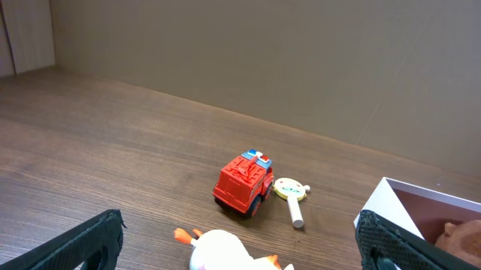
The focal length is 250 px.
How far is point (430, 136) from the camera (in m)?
0.590
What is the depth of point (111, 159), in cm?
36.9
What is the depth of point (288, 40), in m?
0.533
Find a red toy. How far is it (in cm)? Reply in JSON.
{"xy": [246, 178], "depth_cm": 29.8}
